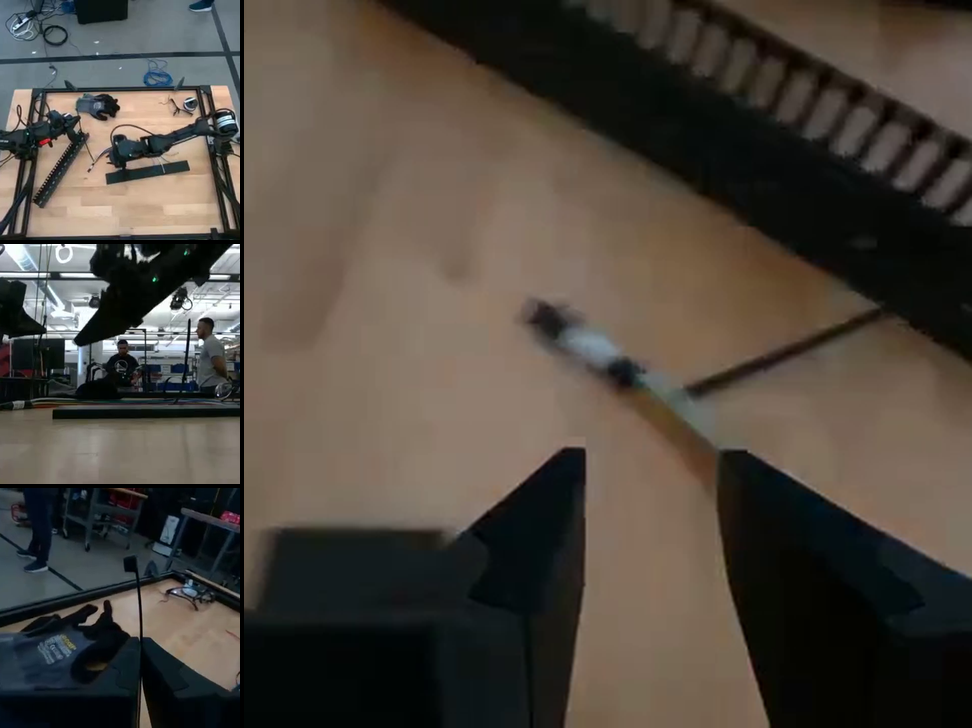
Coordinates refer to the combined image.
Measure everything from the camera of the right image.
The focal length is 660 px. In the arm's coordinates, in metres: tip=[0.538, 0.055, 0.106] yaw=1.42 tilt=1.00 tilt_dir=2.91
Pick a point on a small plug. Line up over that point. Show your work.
Small plug: at (591, 349)
Spot straight below the gripper: (583, 632)
Error right in the picture ≈ 0.000 m
Error up in the picture ≈ 0.094 m
Picture right, in the arm's axes = (cos(yaw), sin(yaw)) = (cos(1.42), sin(1.42)) = (0.150, 0.989)
Picture up, in the arm's axes = (-sin(yaw), cos(yaw)) = (-0.989, 0.150)
Move = error right × picture right + error up × picture up = 0.000 × (0.150, 0.989) + 0.094 × (-0.989, 0.150) = (-0.093, 0.014) m
New position = tip + move = (0.538, 0.055) + (-0.093, 0.014) = (0.445, 0.069) m
Distance to move = √((-0.093)² + 0.014²) = 0.094 m
Already lined up (within 0.02 m)? 0.094 ≥ 0.02, so no
